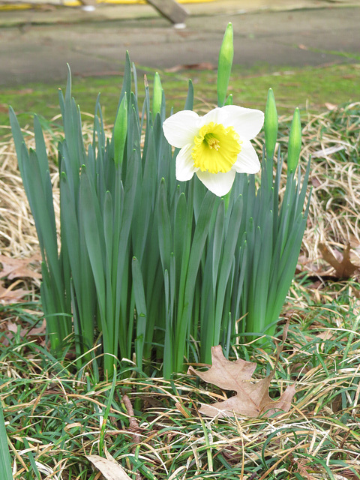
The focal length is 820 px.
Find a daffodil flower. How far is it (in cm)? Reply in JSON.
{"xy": [214, 145], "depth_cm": 74.2}
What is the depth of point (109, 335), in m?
0.841
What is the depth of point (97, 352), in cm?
88.5
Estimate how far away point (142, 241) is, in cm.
82.7
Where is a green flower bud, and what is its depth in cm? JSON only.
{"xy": [225, 64], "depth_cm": 75.4}
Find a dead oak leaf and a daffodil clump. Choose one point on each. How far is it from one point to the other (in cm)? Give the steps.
Dead oak leaf: at (243, 388), depth: about 81.4 cm
Daffodil clump: at (166, 228), depth: about 79.1 cm
Difference in the image plane: about 17.5 cm
Depth difference = 81.4 - 79.1 = 2.3 cm
Straight-line distance = sqrt(difference in the image plane^2 + depth difference^2) = sqrt(17.5^2 + 2.3^2) = 17.7 cm
